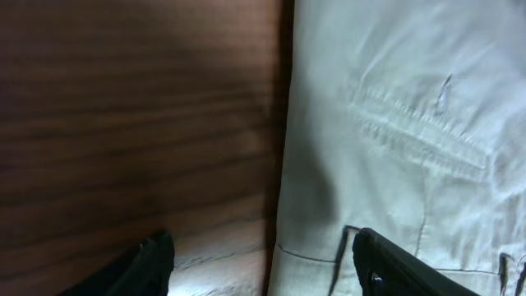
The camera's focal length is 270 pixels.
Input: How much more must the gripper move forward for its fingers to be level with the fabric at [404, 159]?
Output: around 6.1 cm
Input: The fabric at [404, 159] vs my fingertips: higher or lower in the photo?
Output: higher
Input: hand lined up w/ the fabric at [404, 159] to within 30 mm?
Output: nope
